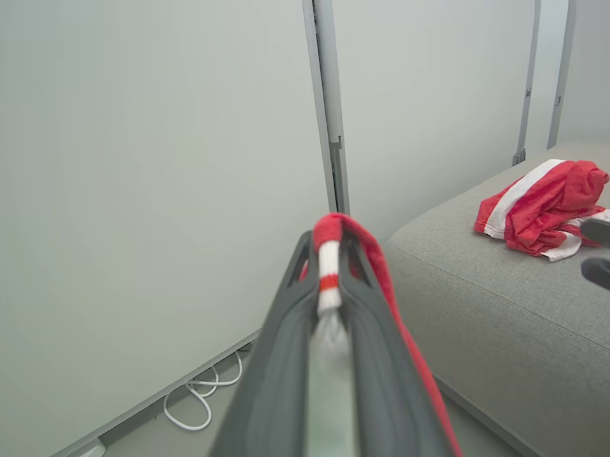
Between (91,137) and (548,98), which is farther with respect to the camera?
(548,98)

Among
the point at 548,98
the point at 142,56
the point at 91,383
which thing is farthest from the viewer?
the point at 548,98

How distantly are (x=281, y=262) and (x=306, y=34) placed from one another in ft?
1.762

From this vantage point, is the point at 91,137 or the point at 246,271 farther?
the point at 246,271

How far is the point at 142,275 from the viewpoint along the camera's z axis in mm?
636

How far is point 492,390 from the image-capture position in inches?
17.99

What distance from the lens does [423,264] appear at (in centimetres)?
54.4

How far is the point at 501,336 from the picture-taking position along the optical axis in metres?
0.419

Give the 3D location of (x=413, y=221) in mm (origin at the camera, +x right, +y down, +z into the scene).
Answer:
(243, -15, 669)

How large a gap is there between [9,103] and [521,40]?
1568 mm

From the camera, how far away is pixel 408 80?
2.828 feet

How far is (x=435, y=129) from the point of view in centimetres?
100.3

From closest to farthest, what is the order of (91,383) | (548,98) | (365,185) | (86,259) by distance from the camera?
1. (86,259)
2. (91,383)
3. (365,185)
4. (548,98)

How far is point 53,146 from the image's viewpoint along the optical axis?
500mm

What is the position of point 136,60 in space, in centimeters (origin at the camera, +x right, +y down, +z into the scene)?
(-27.3, -27.4, 51.8)

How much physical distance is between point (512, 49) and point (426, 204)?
2.376 feet

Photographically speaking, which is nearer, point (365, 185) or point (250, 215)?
point (250, 215)

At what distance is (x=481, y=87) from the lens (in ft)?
3.539

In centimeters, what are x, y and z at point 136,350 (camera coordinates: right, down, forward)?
(-34.4, 25.1, 67.8)

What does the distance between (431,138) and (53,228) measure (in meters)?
1.008

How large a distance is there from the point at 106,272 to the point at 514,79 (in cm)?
154.2

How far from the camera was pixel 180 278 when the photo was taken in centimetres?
68.1

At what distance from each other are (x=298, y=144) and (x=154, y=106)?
12.02 inches
